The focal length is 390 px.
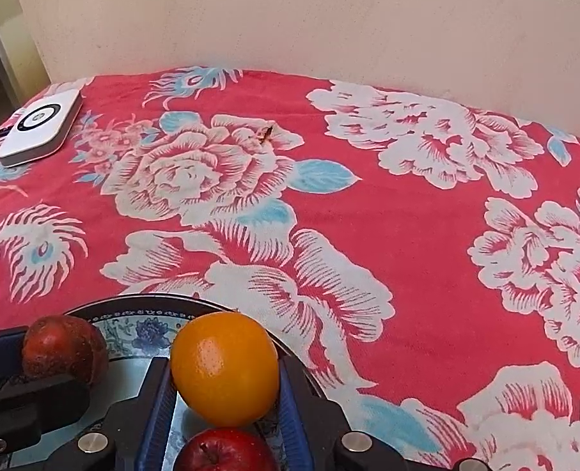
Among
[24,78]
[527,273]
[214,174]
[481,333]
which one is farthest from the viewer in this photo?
[24,78]

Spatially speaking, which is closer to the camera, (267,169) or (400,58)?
(267,169)

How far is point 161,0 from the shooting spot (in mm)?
280

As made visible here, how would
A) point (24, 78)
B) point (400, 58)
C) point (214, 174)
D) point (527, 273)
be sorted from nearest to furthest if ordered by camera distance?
point (527, 273)
point (214, 174)
point (400, 58)
point (24, 78)

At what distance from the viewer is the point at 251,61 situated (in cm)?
31.0

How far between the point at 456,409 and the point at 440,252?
78 mm

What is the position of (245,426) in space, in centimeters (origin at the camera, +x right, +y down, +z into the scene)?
(-1.2, 5.6, 10.6)

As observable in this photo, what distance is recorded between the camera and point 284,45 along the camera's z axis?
0.294 meters

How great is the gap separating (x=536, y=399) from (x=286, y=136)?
206 mm

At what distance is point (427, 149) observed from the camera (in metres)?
0.241

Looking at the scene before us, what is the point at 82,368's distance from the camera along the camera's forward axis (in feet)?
0.378

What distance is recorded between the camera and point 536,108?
0.870ft

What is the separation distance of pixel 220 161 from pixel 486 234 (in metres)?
0.158

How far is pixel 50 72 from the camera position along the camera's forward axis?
0.351 metres

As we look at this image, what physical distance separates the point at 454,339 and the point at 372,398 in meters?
0.045

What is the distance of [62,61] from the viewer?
0.338m

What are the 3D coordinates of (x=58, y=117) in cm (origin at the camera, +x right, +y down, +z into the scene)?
(-18.3, -10.0, 27.0)

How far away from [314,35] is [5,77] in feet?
4.548

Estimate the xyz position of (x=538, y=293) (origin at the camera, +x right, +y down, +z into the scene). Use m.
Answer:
(0.123, 0.025, 0.164)

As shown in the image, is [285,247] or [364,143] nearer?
[285,247]

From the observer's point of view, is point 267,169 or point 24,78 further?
point 24,78

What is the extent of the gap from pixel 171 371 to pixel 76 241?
0.401 feet

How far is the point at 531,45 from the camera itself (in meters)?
0.233
